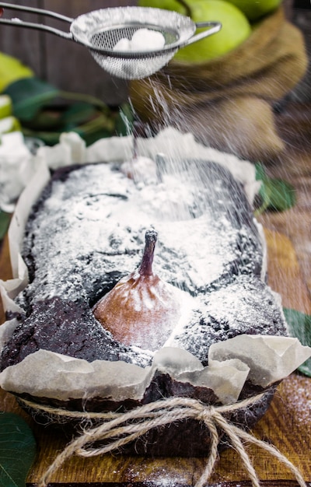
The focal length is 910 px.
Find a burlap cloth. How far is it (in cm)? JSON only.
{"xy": [229, 91], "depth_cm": 68.1}
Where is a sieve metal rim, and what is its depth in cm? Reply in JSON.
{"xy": [132, 20], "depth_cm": 51.3}
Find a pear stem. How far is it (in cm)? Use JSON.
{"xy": [148, 253], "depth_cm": 43.5}
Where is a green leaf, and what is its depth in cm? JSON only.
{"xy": [29, 96], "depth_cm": 75.8}
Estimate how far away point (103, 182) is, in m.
0.550
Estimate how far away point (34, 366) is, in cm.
40.6
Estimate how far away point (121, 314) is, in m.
0.429
